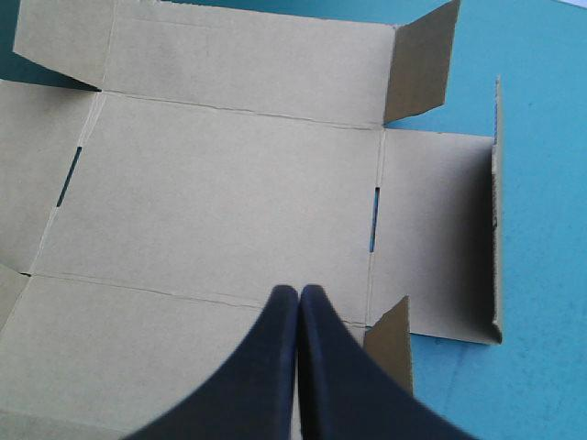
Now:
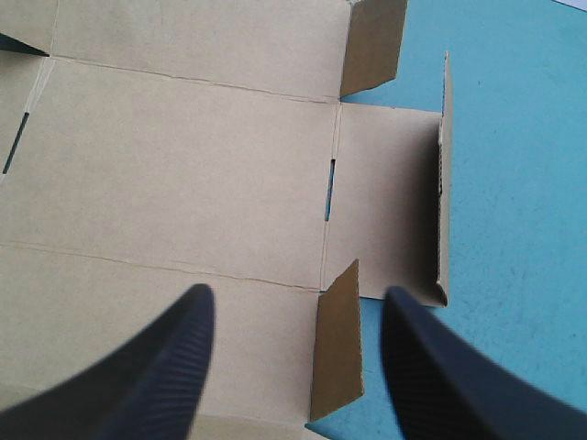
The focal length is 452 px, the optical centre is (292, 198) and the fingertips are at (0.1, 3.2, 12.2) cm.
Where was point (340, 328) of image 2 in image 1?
[390, 368]
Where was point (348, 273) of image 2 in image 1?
[398, 311]
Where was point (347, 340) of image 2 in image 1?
[397, 382]
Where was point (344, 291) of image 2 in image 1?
[393, 328]
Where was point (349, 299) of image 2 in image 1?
[399, 338]
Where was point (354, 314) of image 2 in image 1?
[405, 354]
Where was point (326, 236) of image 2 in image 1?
[372, 268]
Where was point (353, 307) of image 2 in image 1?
[403, 347]
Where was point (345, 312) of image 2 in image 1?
[394, 351]
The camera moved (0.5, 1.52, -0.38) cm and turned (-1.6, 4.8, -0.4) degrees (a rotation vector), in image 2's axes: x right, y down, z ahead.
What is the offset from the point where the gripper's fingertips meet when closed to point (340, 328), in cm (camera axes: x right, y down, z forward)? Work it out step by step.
Same point in image 1: (390, 368)
Lens distortion: small
Without the rotation = (390, 368) rotated by (1.6, -4.8, 0.4) degrees = (349, 352)
Parallax in y = 352 - 328 = 24 px
Pixels from centre = 352 - 198 = 154 px
Depth = (focal length * move down - pixels from centre * move ahead) / parallax = (452 * 1.52 - 154 * (-0.38)) / 24 = (687.04 - (-58.52)) / 24 = 745.56 / 24 = 31.1 cm
Right of the camera = (x - centre x) * depth / focal length = (340 - 292) * 31.1 / 452 = 3.3 cm
Down from the camera = (y - centre y) * depth / focal length = (328 - 198) * 31.1 / 452 = 8.9 cm
From the fingertips = (right, down, depth) - fingertips = (3.3, 8.9, 31.1) - (0.1, 3.2, 12.2) = (3.2, 5.7, 18.9) cm
Between the fingers? no
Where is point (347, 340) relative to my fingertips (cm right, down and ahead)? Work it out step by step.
Same point in image 1: (397, 382)
Lens distortion: small
Without the rotation = (397, 382) rotated by (1.6, -4.8, 0.4) degrees = (356, 365)
Parallax in y = 365 - 340 = 25 px
Pixels from centre = 365 - 198 = 167 px
Depth = (focal length * move down - pixels from centre * move ahead) / parallax = (452 * 1.52 - 167 * (-0.38)) / 25 = (687.04 - (-63.46)) / 25 = 750.5 / 25 = 30.0 cm
Right of the camera = (x - centre x) * depth / focal length = (347 - 292) * 30.0 / 452 = 3.7 cm
Down from the camera = (y - centre y) * depth / focal length = (340 - 198) * 30.0 / 452 = 9.4 cm
From the fingertips = (right, down, depth) - fingertips = (3.7, 9.4, 30.0) - (0.1, 3.2, 12.2) = (3.6, 6.2, 17.8) cm
Between the fingers? no
